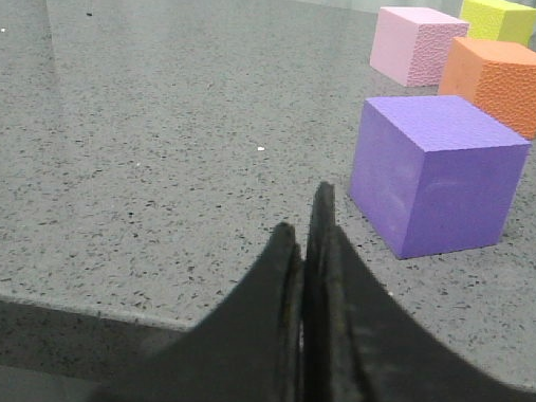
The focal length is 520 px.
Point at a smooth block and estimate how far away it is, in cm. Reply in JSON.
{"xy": [438, 165], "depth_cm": 23.0}
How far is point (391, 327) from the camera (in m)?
0.077
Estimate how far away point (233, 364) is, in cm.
6.4
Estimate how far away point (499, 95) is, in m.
0.384
